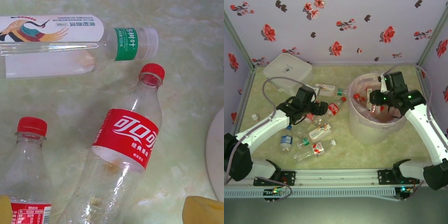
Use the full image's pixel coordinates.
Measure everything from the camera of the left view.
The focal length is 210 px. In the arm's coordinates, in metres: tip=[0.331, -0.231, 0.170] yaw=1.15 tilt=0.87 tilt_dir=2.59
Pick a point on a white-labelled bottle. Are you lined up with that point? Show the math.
White-labelled bottle: pixel (57, 45)
Where the gripper would land if lowered straight down: (77, 198)
Offset right in the picture ≈ -0.032 m
Offset up in the picture ≈ 0.157 m
Picture right, in the arm's axes = (cos(yaw), sin(yaw)) = (cos(1.15), sin(1.15)) = (0.408, 0.913)
Picture up, in the arm's axes = (-sin(yaw), cos(yaw)) = (-0.913, 0.408)
Move = offset right × picture right + offset up × picture up = -0.032 × (0.408, 0.913) + 0.157 × (-0.913, 0.408) = (-0.156, 0.035) m
New position = tip + move = (0.331, -0.231) + (-0.156, 0.035) = (0.175, -0.196) m
Distance to move = √((-0.156)² + 0.035²) = 0.160 m
Lined up (within 0.02 m)? 0.160 ≥ 0.02, so no
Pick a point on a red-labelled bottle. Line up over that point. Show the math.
Red-labelled bottle: pixel (124, 144)
Where the gripper would land if lowered straight down: (77, 198)
Offset right in the picture ≈ 0.039 m
Offset up in the picture ≈ 0.049 m
Picture right, in the arm's axes = (cos(yaw), sin(yaw)) = (cos(1.15), sin(1.15)) = (0.408, 0.913)
Picture up, in the arm's axes = (-sin(yaw), cos(yaw)) = (-0.913, 0.408)
Move = offset right × picture right + offset up × picture up = 0.039 × (0.408, 0.913) + 0.049 × (-0.913, 0.408) = (-0.029, 0.056) m
New position = tip + move = (0.331, -0.231) + (-0.029, 0.056) = (0.302, -0.175) m
Distance to move = √((-0.029)² + 0.056²) = 0.063 m
Lined up already (within 0.02 m)? 0.063 ≥ 0.02, so no
